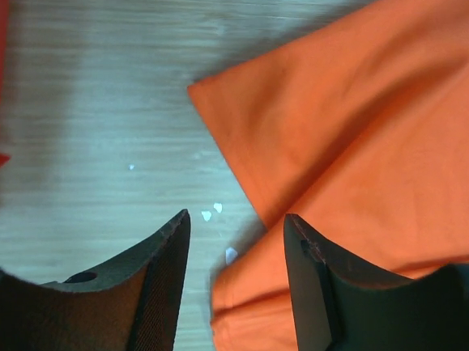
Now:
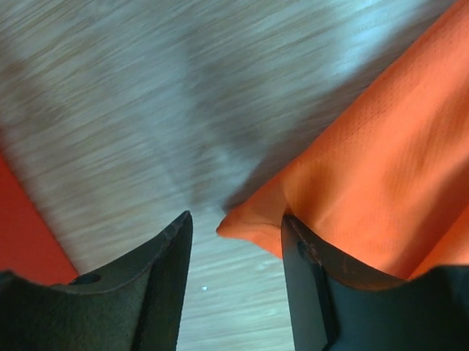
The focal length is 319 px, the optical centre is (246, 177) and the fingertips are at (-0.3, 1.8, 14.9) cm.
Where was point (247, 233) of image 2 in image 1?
[207, 111]
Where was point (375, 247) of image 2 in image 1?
[294, 157]
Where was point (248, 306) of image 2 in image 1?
[164, 203]
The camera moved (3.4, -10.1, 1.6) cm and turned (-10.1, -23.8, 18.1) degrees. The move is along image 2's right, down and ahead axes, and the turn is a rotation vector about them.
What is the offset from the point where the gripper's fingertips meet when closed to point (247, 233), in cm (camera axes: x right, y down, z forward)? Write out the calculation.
Match in image 1: (207, 111)
Lens distortion: small
With the camera's turn undone = (207, 111) rotated by (10.1, 23.8, -18.1) degrees = (312, 42)
Parallax in y = 42 - 233 = -191 px
Pixels from centre = 42 - 177 = -135 px
Depth = (focal length × move down - pixels from centre × move ahead) / parallax = (319 × (-10.1) - (-135) × 1.6) / (-191) = (-3221.9 - (-216)) / (-191) = -3005.9 / (-191) = 15.7 cm
Right of the camera = (x - centre x) × depth / focal length = (247 - 246) × 15.7 / 319 = 0.0 cm
Down from the camera = (y - centre y) × depth / focal length = (233 - 177) × 15.7 / 319 = 2.8 cm
From the fingertips = (right, down, depth) - fingertips = (0.0, 2.8, 15.7) - (-0.3, 1.8, 14.9) = (0.3, 1.0, 0.8) cm
If I closed now, would that point be between the fingertips? maybe
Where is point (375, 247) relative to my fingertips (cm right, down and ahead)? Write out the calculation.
Match in image 1: (294, 157)
Lens distortion: small
With the camera's turn undone = (294, 157) rotated by (10.1, 23.8, -18.1) degrees = (429, 50)
Parallax in y = 50 - 247 = -197 px
Pixels from centre = 50 - 177 = -127 px
Depth = (focal length × move down - pixels from centre × move ahead) / parallax = (319 × (-10.1) - (-127) × 1.6) / (-197) = (-3221.9 - (-203.2)) / (-197) = -3018.7 / (-197) = 15.3 cm
Right of the camera = (x - centre x) × depth / focal length = (375 - 246) × 15.3 / 319 = 6.2 cm
Down from the camera = (y - centre y) × depth / focal length = (247 - 177) × 15.3 / 319 = 3.4 cm
From the fingertips = (right, down, depth) - fingertips = (6.2, 3.4, 15.3) - (-0.3, 1.8, 14.9) = (6.5, 1.6, 0.4) cm
If I closed now, would that point be between the fingertips? no
